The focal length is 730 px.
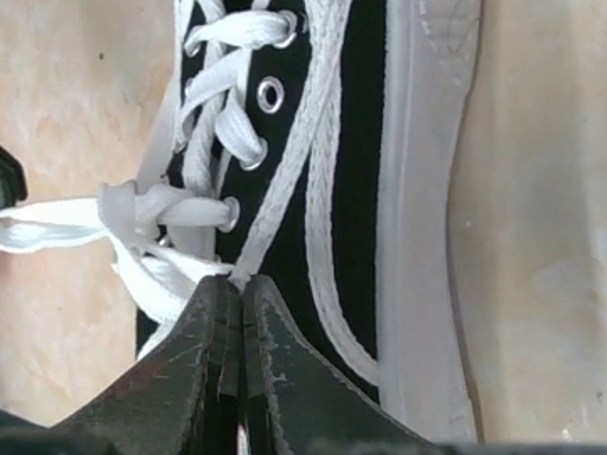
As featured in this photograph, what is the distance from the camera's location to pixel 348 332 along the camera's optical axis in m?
0.168

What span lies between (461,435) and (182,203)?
0.098 metres

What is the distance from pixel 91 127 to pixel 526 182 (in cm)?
22.4

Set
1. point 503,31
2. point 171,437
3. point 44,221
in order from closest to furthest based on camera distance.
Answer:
1. point 171,437
2. point 503,31
3. point 44,221

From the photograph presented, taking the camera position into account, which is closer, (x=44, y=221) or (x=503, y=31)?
(x=503, y=31)

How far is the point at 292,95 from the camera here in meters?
0.163

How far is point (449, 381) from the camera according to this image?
19.4cm

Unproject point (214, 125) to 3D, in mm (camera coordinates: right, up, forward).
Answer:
(-22, 25, 176)

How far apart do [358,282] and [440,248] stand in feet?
0.088

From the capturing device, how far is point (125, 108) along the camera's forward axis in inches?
12.50

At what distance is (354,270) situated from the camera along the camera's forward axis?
168 mm

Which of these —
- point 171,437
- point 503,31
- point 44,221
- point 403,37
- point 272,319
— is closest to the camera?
point 171,437

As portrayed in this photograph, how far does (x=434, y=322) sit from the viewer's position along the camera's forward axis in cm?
18.5

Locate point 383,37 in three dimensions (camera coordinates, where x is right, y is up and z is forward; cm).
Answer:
(1.8, 4.2, 16.2)

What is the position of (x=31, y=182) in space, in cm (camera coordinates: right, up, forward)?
(-15.4, 2.5, 40.2)

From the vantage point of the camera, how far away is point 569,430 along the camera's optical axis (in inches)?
7.56

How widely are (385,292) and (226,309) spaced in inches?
2.30

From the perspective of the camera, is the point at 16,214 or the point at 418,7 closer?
the point at 418,7

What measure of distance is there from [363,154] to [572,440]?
9.4cm

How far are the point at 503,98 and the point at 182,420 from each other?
13.6cm

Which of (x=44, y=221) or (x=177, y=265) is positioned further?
(x=44, y=221)

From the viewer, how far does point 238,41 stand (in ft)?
0.564

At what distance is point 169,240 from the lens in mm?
175
